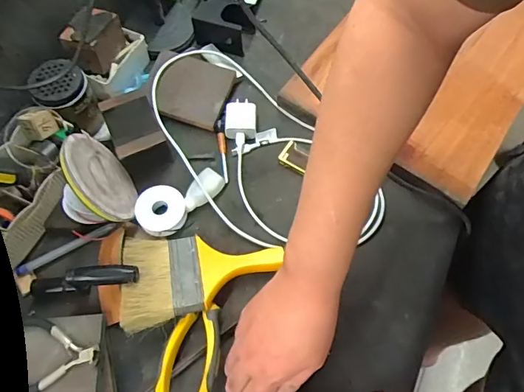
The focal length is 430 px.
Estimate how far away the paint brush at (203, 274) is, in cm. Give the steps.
Edge pixels: (122, 262), (283, 257)
Actual size across the view ≈ 18.9 cm
Size in the image = sqrt((283 - 122)^2 + (262 - 257)^2) = 161 px
Depth = focal length * actual size / size in the image = 430 * 18.9 / 161 = 50.5 cm
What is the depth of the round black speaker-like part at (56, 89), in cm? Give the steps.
Edge pixels: (27, 83), (87, 83)
Actual size across the view ≈ 7.7 cm
Size in the image = 87 - 27 = 60 px
Depth = focal length * actual size / size in the image = 430 * 7.7 / 60 = 55.2 cm
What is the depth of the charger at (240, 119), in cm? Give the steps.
Edge pixels: (246, 99), (246, 138)
Actual size across the view ≈ 5.4 cm
Size in the image = 138 - 99 = 39 px
Depth = focal length * actual size / size in the image = 430 * 5.4 / 39 = 59.5 cm
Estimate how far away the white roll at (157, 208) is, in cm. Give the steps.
Edge pixels: (134, 211), (187, 211)
Actual size across the view ≈ 6.8 cm
Size in the image = 187 - 134 = 53 px
Depth = focal length * actual size / size in the image = 430 * 6.8 / 53 = 55.2 cm
